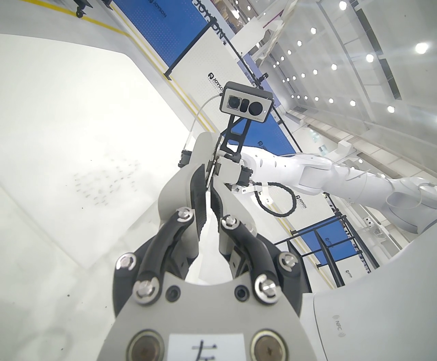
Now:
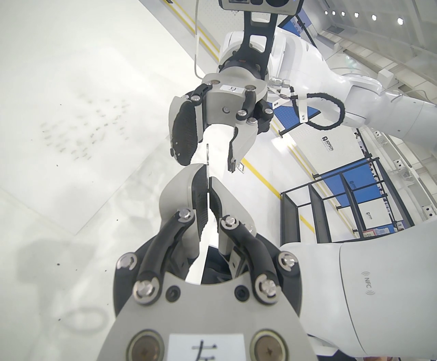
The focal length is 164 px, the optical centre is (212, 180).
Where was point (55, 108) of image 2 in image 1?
[86, 162]
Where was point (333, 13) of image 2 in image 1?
[298, 97]
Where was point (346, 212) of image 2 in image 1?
[326, 270]
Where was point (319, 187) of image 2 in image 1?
[297, 243]
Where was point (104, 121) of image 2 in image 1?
[121, 175]
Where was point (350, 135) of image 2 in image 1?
[319, 196]
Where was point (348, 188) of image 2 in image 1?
[323, 244]
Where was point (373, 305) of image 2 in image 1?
[345, 347]
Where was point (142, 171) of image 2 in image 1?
[144, 218]
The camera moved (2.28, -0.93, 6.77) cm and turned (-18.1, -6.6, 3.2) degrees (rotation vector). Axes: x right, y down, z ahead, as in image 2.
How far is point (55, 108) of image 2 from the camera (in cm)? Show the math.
Same point in image 1: (86, 162)
Lens distortion: too large to triangulate
Depth by eye ≈ 20.0 cm
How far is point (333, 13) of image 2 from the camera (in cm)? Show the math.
Same point in image 1: (298, 97)
Lens distortion: too large to triangulate
Depth by eye ≈ 413.7 cm
